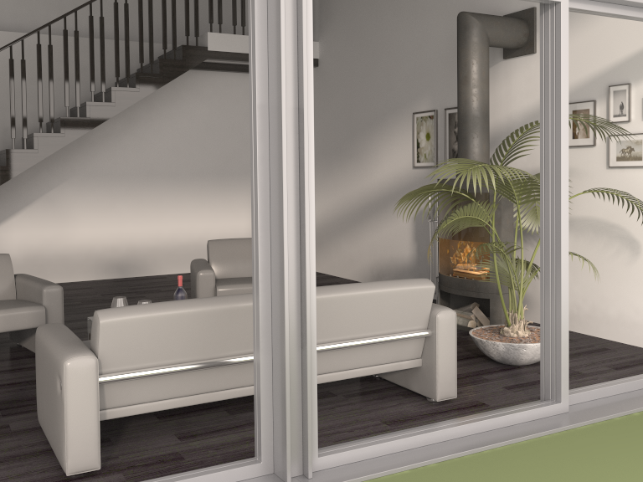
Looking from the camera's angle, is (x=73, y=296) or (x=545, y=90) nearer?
(x=545, y=90)

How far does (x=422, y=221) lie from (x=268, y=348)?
4.76m

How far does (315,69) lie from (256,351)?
6.95 meters

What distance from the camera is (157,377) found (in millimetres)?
3463

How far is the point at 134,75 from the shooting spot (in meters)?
8.45

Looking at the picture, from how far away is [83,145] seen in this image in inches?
361

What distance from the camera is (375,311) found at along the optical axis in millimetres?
3929

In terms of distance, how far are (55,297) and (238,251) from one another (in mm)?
1818

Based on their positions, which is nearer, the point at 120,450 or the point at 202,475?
the point at 202,475

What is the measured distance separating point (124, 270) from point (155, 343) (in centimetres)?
638

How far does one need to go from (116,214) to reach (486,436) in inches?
269

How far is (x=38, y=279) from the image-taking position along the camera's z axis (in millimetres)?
5469

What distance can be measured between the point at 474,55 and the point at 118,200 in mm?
5257

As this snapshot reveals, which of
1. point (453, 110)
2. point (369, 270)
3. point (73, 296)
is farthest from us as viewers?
point (369, 270)

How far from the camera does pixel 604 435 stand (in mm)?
3649

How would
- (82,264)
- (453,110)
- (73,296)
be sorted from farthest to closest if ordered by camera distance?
(82,264) > (73,296) > (453,110)

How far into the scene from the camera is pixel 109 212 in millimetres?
9372

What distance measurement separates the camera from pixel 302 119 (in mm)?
3032

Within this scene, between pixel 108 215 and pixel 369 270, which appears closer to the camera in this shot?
pixel 369 270

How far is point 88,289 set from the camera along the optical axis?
8.56 m

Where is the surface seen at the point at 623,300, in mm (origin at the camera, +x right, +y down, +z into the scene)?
(2257, 447, 5529)

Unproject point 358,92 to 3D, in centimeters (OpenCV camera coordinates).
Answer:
(44, -175, 867)

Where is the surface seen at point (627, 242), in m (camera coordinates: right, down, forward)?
(2.27, 0.01, 5.46)
